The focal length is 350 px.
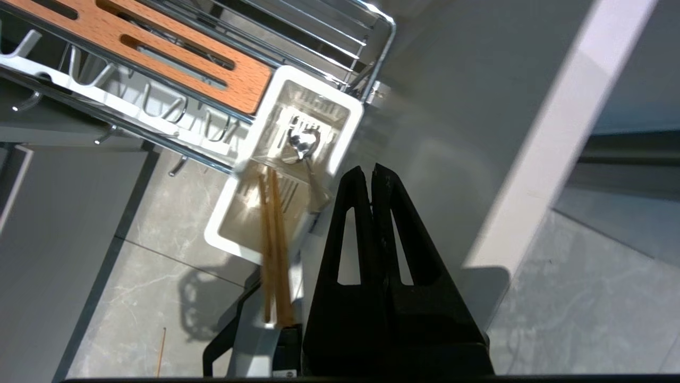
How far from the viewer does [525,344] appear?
112.4 centimetres

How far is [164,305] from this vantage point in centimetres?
90.5

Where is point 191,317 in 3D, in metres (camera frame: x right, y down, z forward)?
(-0.394, 0.323, 0.923)

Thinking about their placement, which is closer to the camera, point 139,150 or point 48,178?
point 48,178

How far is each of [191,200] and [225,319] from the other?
337 mm

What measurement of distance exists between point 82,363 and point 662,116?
133.1 centimetres

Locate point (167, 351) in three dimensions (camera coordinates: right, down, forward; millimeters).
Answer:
(-470, 424, 943)

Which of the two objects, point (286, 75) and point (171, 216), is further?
point (171, 216)

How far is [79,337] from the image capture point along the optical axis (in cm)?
89.8

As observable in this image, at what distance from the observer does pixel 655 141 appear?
462 mm

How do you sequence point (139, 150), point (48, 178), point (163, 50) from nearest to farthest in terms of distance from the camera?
point (163, 50) < point (48, 178) < point (139, 150)

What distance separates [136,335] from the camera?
919 millimetres

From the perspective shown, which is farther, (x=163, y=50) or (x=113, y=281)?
(x=113, y=281)

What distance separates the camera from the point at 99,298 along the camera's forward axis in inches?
34.81

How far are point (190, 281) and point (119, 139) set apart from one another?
0.412m

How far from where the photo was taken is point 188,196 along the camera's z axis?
853 millimetres

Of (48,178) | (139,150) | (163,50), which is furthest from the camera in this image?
(139,150)

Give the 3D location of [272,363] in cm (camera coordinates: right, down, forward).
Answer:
(-12.3, 31.1, 64.3)

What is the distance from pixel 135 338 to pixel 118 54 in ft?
2.867

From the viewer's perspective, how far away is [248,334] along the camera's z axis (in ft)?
2.207

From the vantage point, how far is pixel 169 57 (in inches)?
11.71

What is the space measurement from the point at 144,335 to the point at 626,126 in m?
1.136

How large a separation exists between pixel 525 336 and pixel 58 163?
1288mm
